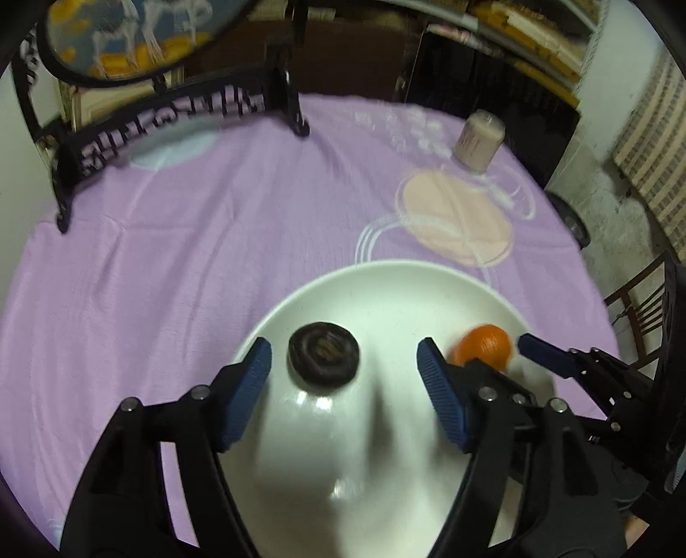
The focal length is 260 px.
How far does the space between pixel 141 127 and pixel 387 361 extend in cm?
40.7

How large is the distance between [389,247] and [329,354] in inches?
5.30

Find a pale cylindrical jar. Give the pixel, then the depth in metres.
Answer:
(478, 139), 0.320 metres

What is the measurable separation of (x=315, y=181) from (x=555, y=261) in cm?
34.0

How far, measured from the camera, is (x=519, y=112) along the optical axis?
111.2 cm

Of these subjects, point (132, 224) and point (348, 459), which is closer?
point (348, 459)

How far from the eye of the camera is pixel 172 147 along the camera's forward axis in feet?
0.963

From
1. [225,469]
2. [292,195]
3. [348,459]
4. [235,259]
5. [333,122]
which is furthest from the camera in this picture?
[333,122]

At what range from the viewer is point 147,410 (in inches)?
2.50

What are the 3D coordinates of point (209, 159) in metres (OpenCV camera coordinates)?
(-0.172, -0.145, 0.286)

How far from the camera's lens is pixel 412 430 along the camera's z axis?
0.157 metres

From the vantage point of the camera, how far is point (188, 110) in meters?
0.267

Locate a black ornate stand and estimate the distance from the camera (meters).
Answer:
(277, 80), 0.299 meters

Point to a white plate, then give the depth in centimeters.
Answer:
(386, 283), 19.4 centimeters

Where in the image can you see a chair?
(642, 313)

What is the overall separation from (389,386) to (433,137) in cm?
41.3

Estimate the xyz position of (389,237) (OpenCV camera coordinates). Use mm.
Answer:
(45, -35, 255)

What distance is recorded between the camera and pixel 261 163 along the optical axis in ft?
0.950

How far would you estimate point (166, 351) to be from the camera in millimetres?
156

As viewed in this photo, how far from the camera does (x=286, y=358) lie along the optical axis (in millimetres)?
159

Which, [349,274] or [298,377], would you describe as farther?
[349,274]

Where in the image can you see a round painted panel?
[128,38]
